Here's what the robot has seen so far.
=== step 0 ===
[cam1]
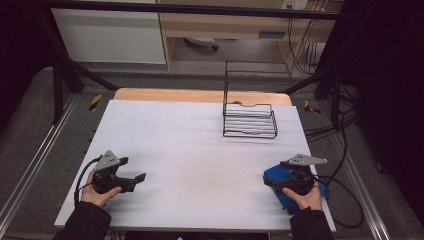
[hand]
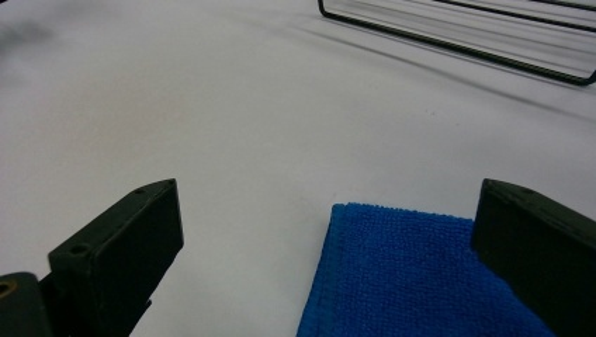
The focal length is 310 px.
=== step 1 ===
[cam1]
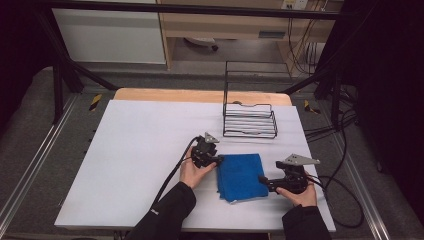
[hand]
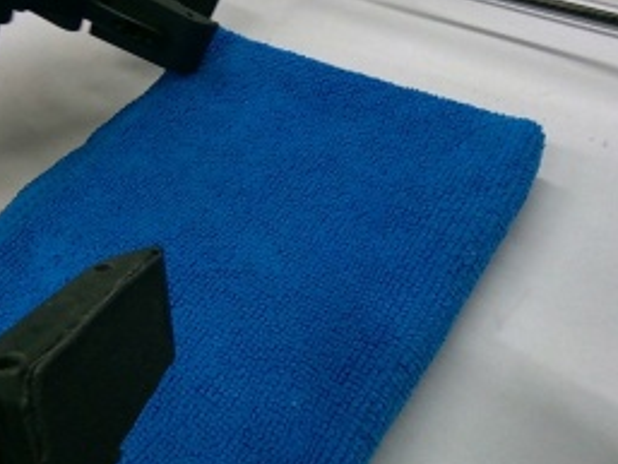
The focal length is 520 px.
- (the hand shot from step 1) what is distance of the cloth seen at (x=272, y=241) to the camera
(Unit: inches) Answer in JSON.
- {"estimate_in": 6.2}
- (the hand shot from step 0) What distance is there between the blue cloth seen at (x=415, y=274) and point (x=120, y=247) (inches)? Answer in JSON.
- {"estimate_in": 4.5}
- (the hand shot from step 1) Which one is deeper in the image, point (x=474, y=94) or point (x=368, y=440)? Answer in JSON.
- {"estimate": "point (x=474, y=94)"}
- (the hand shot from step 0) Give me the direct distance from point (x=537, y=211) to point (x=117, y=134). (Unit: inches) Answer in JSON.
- {"estimate_in": 9.8}
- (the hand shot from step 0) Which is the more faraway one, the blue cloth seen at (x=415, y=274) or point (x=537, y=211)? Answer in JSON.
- {"estimate": "blue cloth seen at (x=415, y=274)"}
